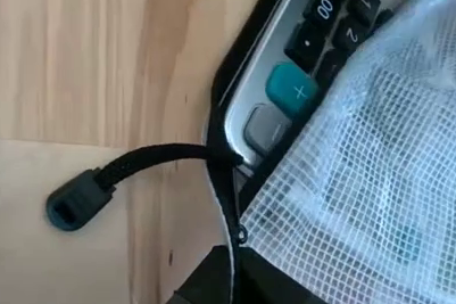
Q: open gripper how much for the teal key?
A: about 1.7 cm
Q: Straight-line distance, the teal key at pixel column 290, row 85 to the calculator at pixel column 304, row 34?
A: about 2.0 cm
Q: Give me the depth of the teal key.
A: about 13.1 cm
